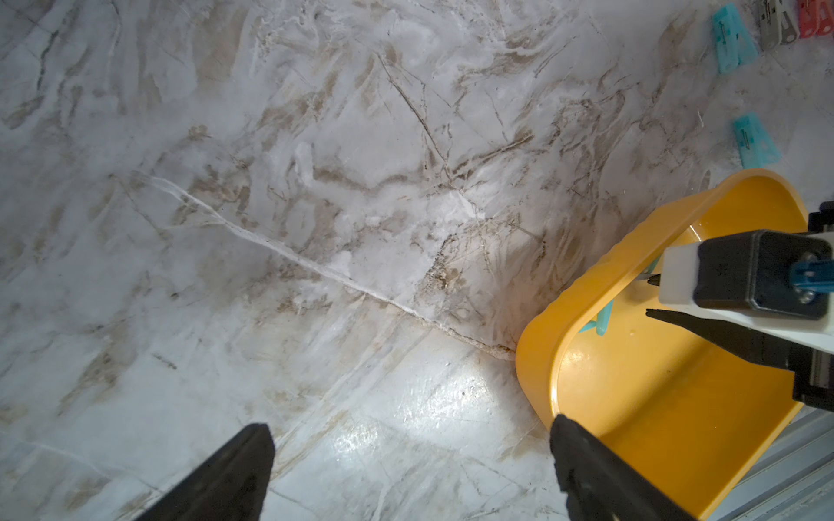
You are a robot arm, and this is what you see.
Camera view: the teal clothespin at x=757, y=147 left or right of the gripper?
Right.
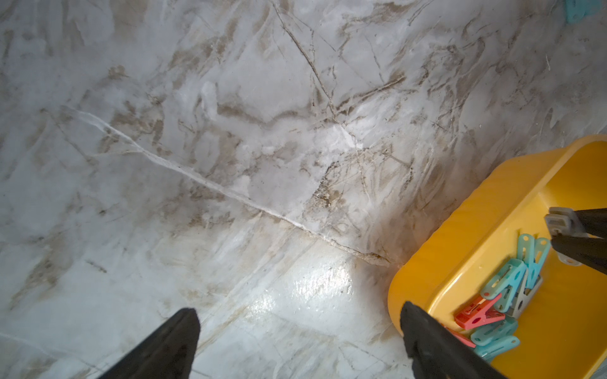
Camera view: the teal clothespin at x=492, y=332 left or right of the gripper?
Right.
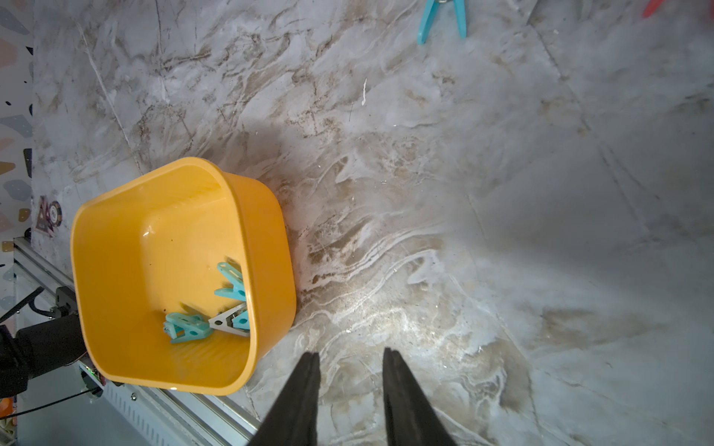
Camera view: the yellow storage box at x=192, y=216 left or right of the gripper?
Left.
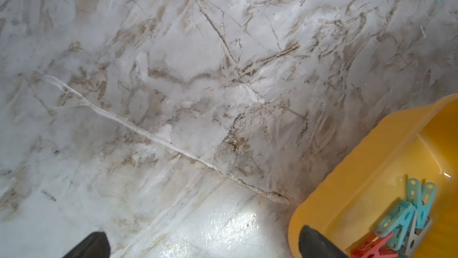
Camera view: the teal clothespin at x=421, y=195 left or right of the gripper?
Right.
